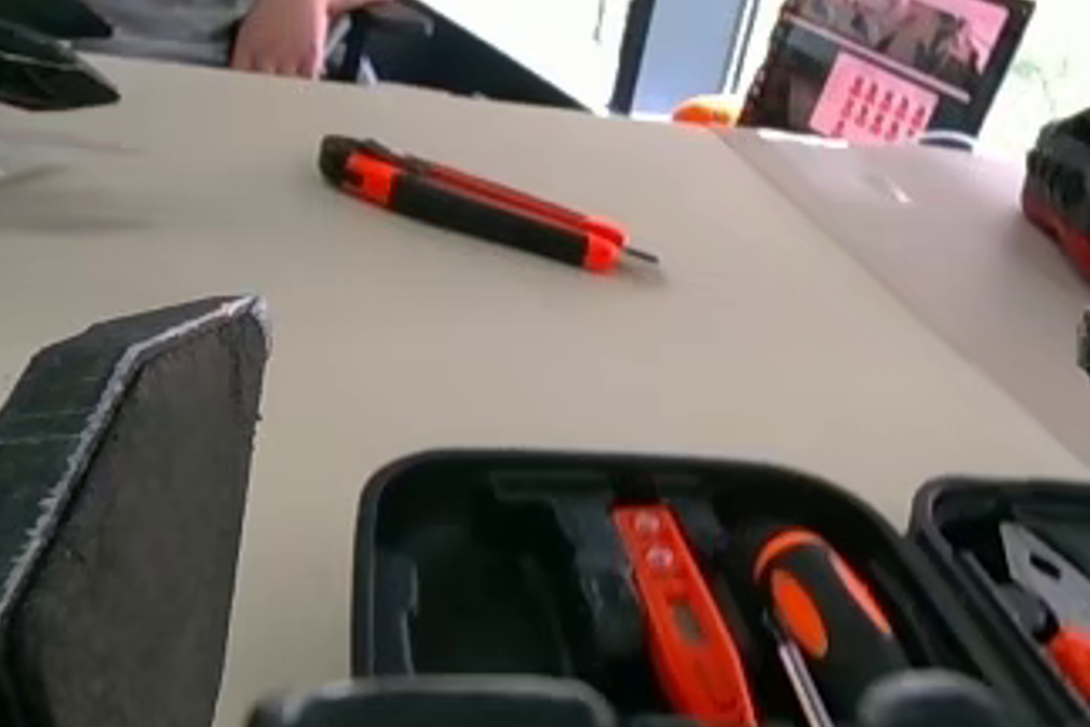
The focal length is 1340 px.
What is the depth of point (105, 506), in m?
0.067
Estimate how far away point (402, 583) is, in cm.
29.0
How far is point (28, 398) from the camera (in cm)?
7.2
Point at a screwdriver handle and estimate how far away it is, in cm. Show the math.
Location: (812, 594)
Edges: (785, 636), (863, 583)
Size in pixels = sqrt((863 - 785)**2 + (636 - 583)**2) = 94 px
Actual size ~ 2.3 cm
Depth = focal length * actual size / size in pixels = 1340 * 2.3 / 94 = 32.8 cm
